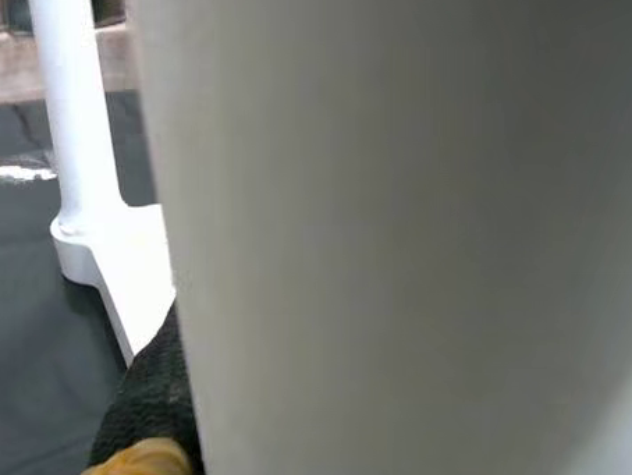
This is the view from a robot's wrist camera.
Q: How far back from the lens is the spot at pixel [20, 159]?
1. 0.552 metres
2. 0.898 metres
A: 1.
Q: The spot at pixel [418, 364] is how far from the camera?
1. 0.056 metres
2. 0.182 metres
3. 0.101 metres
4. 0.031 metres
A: 1.
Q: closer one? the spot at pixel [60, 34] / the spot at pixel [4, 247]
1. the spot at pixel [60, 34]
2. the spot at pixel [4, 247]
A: 1.
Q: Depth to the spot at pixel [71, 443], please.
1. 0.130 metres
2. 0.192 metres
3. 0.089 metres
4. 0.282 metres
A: 4.
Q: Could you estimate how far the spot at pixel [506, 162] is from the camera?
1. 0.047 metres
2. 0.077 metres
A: 1.
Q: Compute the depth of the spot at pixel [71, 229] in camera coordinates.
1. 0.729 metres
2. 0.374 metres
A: 2.
